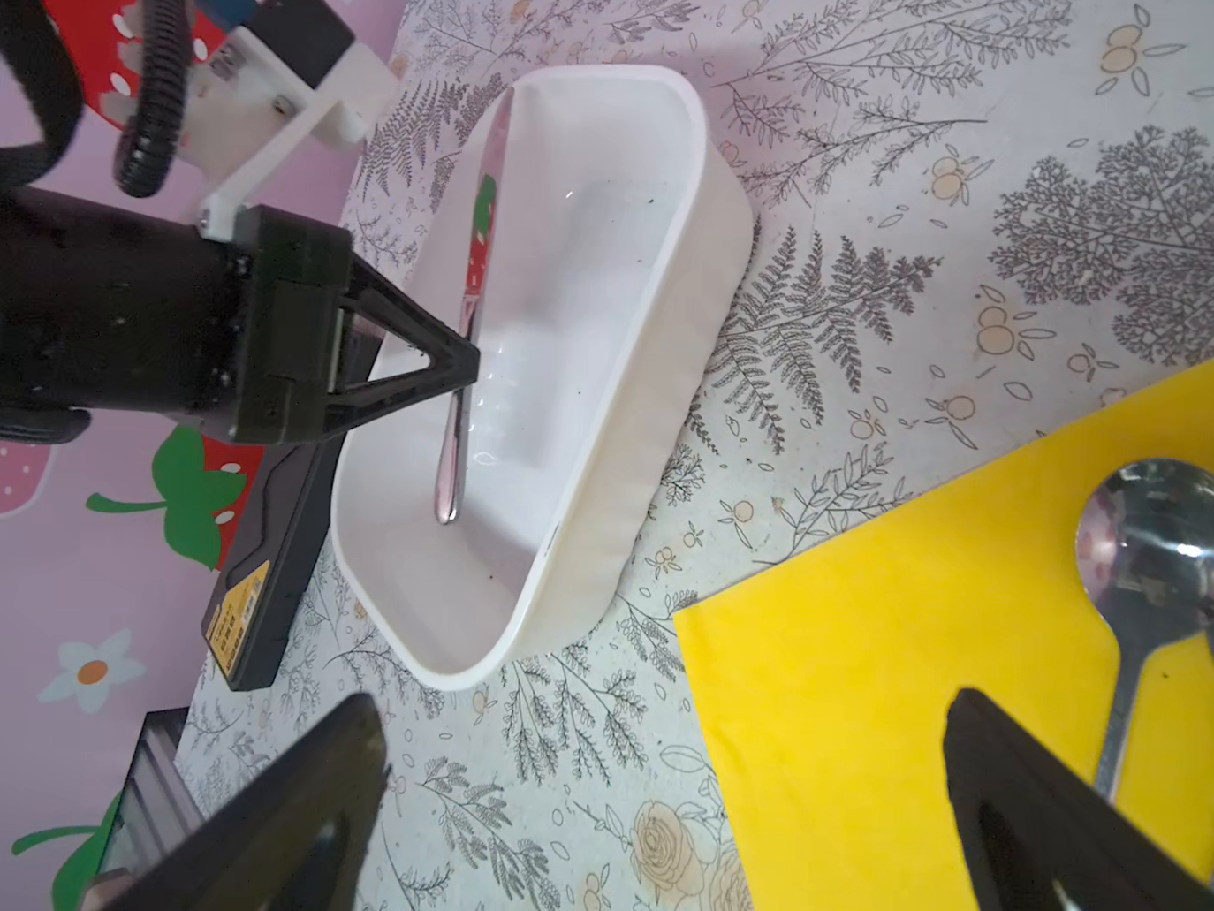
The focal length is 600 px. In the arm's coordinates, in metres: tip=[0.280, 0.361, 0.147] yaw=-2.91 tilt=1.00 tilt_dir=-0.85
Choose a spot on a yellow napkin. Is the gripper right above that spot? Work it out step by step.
Yellow napkin: pixel (929, 700)
Spot straight below the gripper: (894, 679)
Error right in the picture ≈ 0.010 m
Error up in the picture ≈ -0.005 m
Picture right, in the arm's axes = (cos(yaw), sin(yaw)) = (cos(-2.91), sin(-2.91)) = (-0.973, -0.230)
Picture up, in the arm's axes = (-sin(yaw), cos(yaw)) = (0.230, -0.973)
Move = error right × picture right + error up × picture up = 0.010 × (-0.973, -0.230) + (-0.005) × (0.230, -0.973) = (-0.011, 0.003) m
Target = tip + move = (0.280, 0.361) + (-0.011, 0.003) = (0.269, 0.364) m
Length of the move = √((-0.011)² + 0.003²) = 0.011 m
Lined up (within 0.02 m)? 0.011 < 0.02, so yes
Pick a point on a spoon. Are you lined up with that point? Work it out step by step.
Spoon: pixel (1160, 535)
Spot straight below the gripper: (894, 679)
Error right in the picture ≈ 0.077 m
Error up in the picture ≈ 0.034 m
Picture right, in the arm's axes = (cos(yaw), sin(yaw)) = (cos(-2.91), sin(-2.91)) = (-0.973, -0.230)
Picture up, in the arm's axes = (-sin(yaw), cos(yaw)) = (0.230, -0.973)
Move = error right × picture right + error up × picture up = 0.077 × (-0.973, -0.230) + 0.034 × (0.230, -0.973) = (-0.067, -0.051) m
Target = tip + move = (0.280, 0.361) + (-0.067, -0.051) = (0.213, 0.310) m
Length of the move = √((-0.067)² + (-0.051)²) = 0.084 m
Lined up (within 0.02 m)? 0.084 ≥ 0.02, so no
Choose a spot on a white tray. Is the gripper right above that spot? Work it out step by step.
White tray: pixel (697, 314)
Spot straight below the gripper: (894, 679)
Error right in the picture ≈ -0.048 m
Error up in the picture ≈ 0.125 m
Picture right, in the arm's axes = (cos(yaw), sin(yaw)) = (cos(-2.91), sin(-2.91)) = (-0.973, -0.230)
Picture up, in the arm's axes = (-sin(yaw), cos(yaw)) = (0.230, -0.973)
Move = error right × picture right + error up × picture up = -0.048 × (-0.973, -0.230) + 0.125 × (0.230, -0.973) = (0.075, -0.111) m
Target = tip + move = (0.280, 0.361) + (0.075, -0.111) = (0.355, 0.250) m
Length of the move = √(0.075² + (-0.111)²) = 0.134 m
Lined up (within 0.02 m)? 0.134 ≥ 0.02, so no
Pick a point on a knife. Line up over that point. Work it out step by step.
Knife: pixel (482, 239)
Spot straight below the gripper: (894, 679)
Error right in the picture ≈ -0.153 m
Error up in the picture ≈ 0.184 m
Picture right, in the arm's axes = (cos(yaw), sin(yaw)) = (cos(-2.91), sin(-2.91)) = (-0.973, -0.230)
Picture up, in the arm's axes = (-sin(yaw), cos(yaw)) = (0.230, -0.973)
Move = error right × picture right + error up × picture up = -0.153 × (-0.973, -0.230) + 0.184 × (0.230, -0.973) = (0.191, -0.144) m
Target = tip + move = (0.280, 0.361) + (0.191, -0.144) = (0.471, 0.217) m
Length of the move = √(0.191² + (-0.144)²) = 0.239 m
Lined up before the move (within 0.02 m)? 0.239 ≥ 0.02, so no
